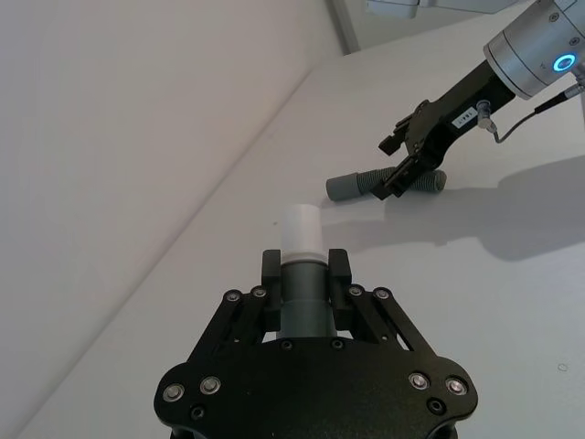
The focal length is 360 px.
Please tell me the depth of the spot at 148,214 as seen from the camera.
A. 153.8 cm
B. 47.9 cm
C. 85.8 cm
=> B. 47.9 cm
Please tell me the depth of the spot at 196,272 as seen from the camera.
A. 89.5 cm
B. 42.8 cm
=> B. 42.8 cm
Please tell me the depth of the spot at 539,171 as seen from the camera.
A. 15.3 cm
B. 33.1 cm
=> B. 33.1 cm
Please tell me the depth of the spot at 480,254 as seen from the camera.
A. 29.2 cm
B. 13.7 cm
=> A. 29.2 cm
